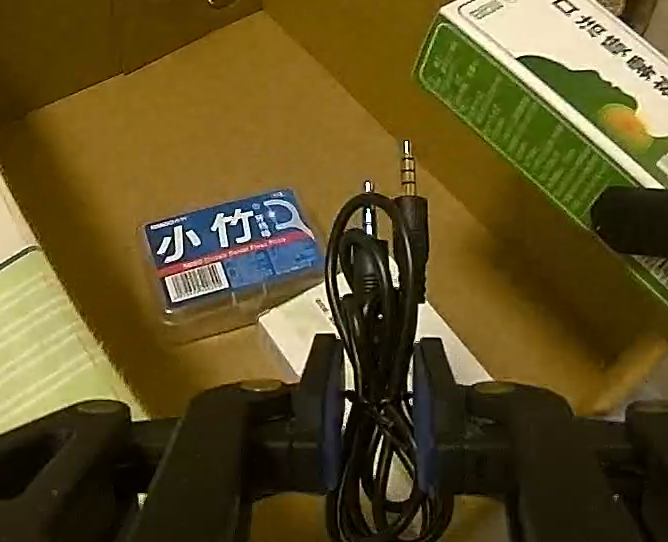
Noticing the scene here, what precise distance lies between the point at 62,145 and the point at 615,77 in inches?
12.17

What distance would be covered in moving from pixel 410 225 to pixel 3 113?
1.034 ft

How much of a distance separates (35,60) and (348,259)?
0.290 meters

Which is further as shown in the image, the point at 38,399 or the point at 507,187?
the point at 507,187

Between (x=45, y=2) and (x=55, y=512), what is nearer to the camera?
(x=55, y=512)

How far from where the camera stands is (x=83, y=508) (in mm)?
79

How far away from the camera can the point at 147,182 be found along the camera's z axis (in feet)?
1.299

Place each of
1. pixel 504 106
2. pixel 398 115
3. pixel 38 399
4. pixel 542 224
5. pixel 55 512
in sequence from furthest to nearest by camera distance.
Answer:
pixel 398 115 → pixel 542 224 → pixel 38 399 → pixel 504 106 → pixel 55 512

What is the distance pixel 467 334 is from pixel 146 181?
0.187 m

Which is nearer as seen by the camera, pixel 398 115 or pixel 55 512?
pixel 55 512

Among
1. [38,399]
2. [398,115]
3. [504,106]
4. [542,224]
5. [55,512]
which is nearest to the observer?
[55,512]

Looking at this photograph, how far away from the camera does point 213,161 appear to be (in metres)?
0.408

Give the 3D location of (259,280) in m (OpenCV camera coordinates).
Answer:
(-0.033, 0.004, 0.333)

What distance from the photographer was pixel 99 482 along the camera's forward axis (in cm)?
8.5

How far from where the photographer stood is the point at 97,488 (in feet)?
0.276

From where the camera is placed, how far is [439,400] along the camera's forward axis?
11.3cm

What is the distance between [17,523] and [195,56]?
413 millimetres

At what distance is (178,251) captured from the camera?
336 mm

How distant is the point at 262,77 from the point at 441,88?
0.818 ft

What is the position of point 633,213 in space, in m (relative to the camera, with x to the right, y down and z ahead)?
(0.074, -0.013, 0.174)

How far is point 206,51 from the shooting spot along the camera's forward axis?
1.471ft

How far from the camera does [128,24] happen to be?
0.405 metres

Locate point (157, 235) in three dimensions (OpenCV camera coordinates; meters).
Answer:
(-0.081, -0.015, 0.340)
